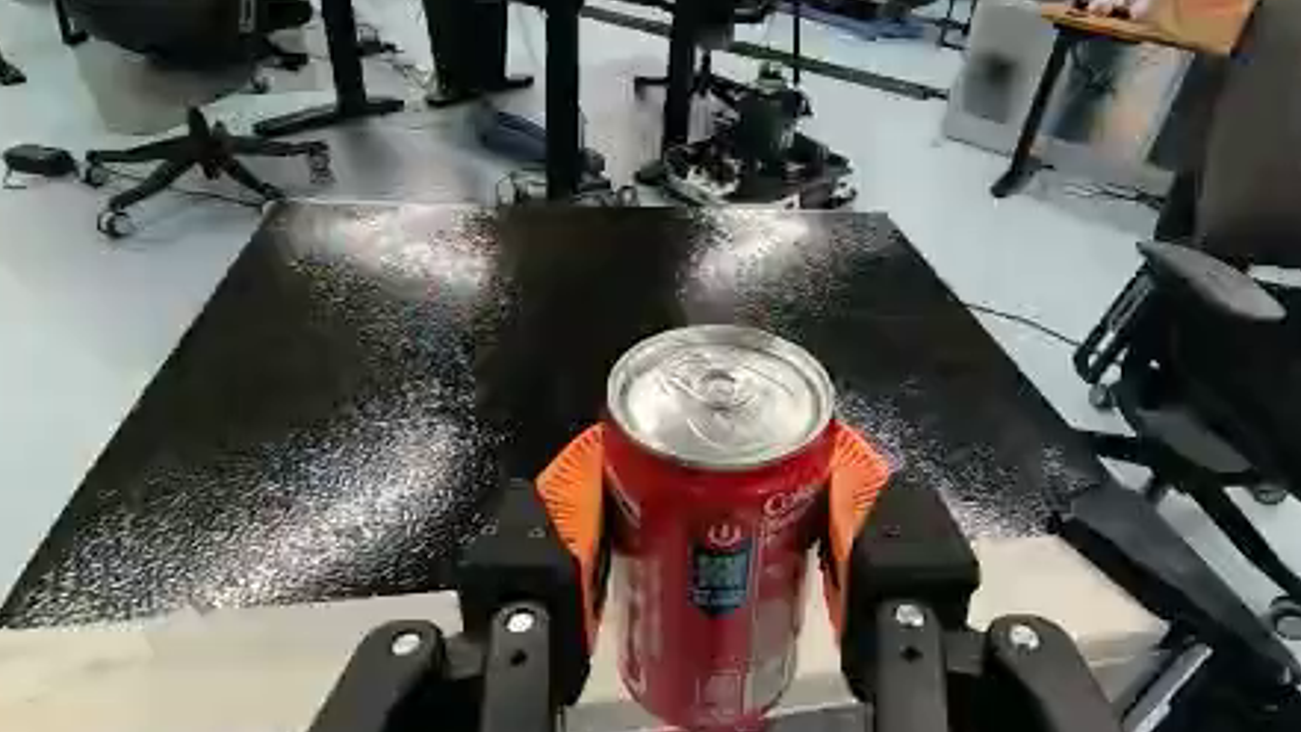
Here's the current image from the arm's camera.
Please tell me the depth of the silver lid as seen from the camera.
16.6 cm.

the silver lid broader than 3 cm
Yes.

